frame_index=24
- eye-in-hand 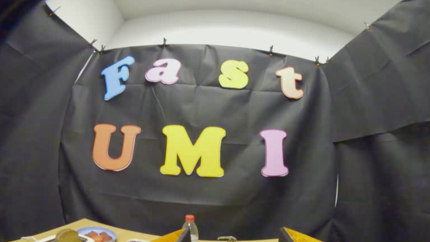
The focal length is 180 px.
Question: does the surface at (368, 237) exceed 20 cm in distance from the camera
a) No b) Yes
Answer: b

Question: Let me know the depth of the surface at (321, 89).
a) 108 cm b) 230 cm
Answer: a

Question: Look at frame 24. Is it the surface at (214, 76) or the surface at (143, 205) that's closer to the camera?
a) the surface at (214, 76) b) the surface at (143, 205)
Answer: b

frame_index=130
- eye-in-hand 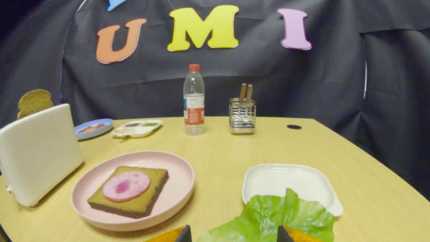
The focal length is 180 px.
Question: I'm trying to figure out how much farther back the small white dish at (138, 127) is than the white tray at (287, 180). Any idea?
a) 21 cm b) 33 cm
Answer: b

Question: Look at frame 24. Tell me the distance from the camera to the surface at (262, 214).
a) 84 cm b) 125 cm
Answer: a

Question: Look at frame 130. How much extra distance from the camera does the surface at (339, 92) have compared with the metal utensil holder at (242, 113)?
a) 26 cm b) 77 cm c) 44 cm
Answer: a

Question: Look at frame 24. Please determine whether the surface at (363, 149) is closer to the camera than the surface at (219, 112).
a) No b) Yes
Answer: b

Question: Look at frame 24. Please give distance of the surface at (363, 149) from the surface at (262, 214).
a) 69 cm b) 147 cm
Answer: a

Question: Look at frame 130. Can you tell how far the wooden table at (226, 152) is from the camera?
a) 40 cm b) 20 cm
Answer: a

